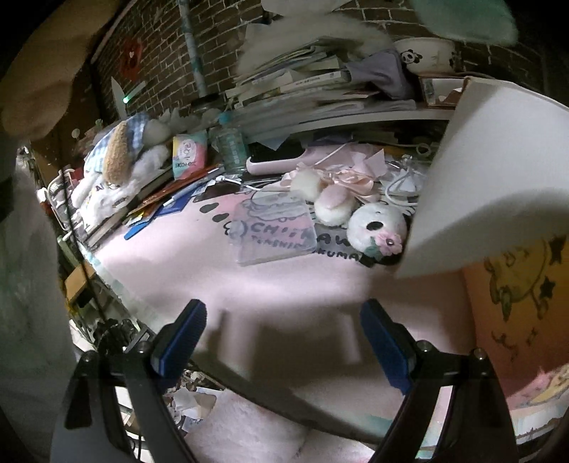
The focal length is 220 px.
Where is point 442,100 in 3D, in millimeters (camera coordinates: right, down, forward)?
(201, -178, 177)

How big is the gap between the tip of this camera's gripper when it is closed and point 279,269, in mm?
48

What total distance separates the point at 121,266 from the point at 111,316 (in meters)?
1.481

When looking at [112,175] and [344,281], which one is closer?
[344,281]

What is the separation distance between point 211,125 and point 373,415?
0.584 m

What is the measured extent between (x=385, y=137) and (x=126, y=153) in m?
0.438

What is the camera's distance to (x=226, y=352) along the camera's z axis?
4.97 inches

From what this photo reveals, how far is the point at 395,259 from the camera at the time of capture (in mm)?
155

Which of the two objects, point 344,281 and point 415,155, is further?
point 415,155

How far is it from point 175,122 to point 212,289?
1.559ft

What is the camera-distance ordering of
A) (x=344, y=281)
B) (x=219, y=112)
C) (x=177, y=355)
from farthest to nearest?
(x=219, y=112)
(x=344, y=281)
(x=177, y=355)

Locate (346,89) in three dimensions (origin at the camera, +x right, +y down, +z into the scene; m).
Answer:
(0.099, -0.240, 0.273)

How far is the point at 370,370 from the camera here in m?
0.099

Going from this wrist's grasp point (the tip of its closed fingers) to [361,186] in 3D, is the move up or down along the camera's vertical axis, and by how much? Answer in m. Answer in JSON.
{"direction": "up", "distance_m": 0.096}

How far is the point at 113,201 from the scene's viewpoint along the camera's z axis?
0.933 ft

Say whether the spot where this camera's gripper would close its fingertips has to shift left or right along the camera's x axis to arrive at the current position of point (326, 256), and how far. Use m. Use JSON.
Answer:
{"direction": "right", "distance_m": 0.033}

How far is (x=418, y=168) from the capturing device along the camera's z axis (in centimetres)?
24.0

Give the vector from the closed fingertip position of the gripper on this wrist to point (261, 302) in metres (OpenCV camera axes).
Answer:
(-0.018, 0.008, 0.024)

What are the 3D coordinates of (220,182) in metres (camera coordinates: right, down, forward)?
(-0.108, -0.099, 0.347)

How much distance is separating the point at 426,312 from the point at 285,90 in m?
0.387

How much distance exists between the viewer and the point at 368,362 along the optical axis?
10.3 centimetres

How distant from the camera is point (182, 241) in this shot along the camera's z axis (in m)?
0.238

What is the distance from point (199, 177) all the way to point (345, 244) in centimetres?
29.0

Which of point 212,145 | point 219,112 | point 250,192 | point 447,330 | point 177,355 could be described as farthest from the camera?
point 219,112

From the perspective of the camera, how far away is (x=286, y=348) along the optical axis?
4.79 inches

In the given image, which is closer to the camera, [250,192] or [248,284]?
[248,284]

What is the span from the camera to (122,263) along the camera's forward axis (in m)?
0.233
